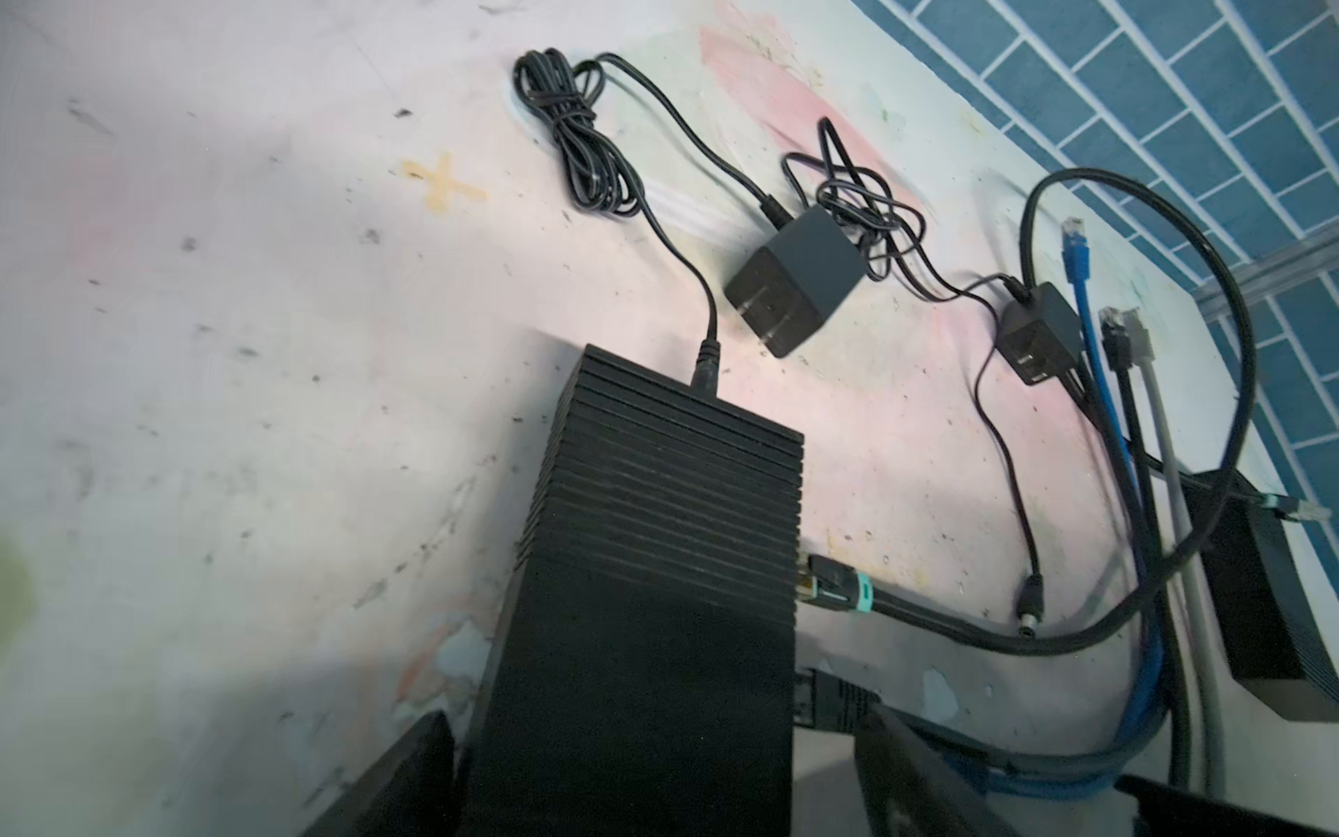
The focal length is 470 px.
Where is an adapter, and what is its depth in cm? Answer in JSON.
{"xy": [792, 283], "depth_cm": 16.6}
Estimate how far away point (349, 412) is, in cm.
11.1
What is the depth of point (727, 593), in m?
0.110
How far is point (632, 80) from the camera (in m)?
0.203
